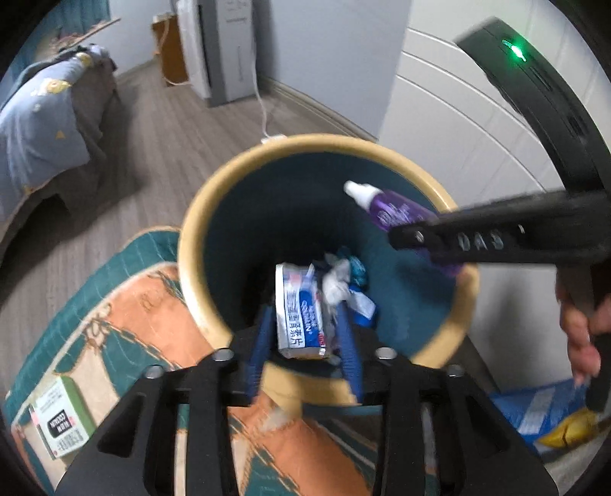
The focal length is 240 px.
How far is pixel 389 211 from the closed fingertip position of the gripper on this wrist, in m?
0.10

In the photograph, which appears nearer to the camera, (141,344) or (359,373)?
(359,373)

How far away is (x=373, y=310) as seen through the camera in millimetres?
334

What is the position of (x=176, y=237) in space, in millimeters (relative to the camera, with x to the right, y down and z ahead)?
(-141, -15, 227)

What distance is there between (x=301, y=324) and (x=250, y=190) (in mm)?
167

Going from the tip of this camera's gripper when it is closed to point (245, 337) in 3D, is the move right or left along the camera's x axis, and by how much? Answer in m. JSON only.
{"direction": "left", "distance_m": 0.025}

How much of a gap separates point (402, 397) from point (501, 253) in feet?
0.18

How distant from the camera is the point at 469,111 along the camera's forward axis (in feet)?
0.69

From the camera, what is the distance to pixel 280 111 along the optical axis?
777 millimetres

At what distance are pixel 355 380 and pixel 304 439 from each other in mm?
104

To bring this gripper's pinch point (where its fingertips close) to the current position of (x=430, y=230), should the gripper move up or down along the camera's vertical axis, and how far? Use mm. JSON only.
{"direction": "up", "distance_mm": 44}

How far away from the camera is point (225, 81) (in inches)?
29.19

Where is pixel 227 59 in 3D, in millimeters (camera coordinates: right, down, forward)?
(-312, -762, 658)

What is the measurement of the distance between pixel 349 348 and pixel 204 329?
0.10m

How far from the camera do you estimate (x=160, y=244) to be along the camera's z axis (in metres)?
0.20

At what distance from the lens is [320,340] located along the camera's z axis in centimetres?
10.8

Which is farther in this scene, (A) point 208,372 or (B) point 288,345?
(B) point 288,345

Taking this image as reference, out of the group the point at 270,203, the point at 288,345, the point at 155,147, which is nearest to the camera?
the point at 288,345

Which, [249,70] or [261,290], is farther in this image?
[249,70]

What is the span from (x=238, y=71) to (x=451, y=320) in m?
1.06

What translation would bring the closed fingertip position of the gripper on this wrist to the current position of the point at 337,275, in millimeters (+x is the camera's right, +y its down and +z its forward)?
(43, -2, 190)

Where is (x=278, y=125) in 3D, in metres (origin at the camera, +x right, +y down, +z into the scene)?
(-0.095, -0.430, 0.717)

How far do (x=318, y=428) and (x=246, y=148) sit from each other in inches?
27.42

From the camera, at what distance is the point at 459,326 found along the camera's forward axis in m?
0.14

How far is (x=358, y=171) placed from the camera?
10.33 inches

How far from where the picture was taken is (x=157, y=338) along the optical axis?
0.15 m

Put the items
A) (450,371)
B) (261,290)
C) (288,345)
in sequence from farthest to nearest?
1. (261,290)
2. (288,345)
3. (450,371)
